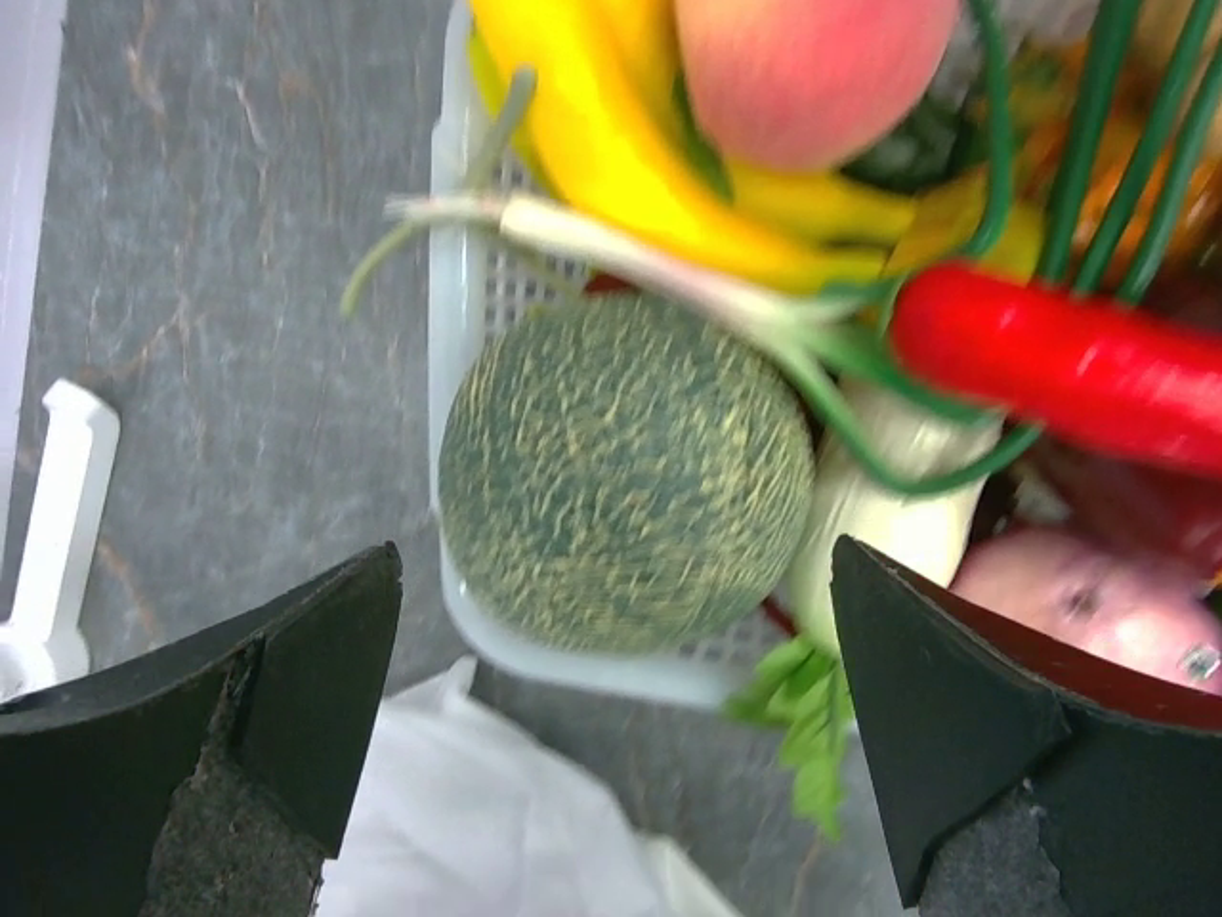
<question>Can you estimate how wide the melon at pixel <625, 469> actually is?</question>
<answer>11.1 cm</answer>
<question>Estimate the true distance between the red chili at pixel <1127, 383> and the peach at pixel <795, 81>.</question>
<answer>10.7 cm</answer>
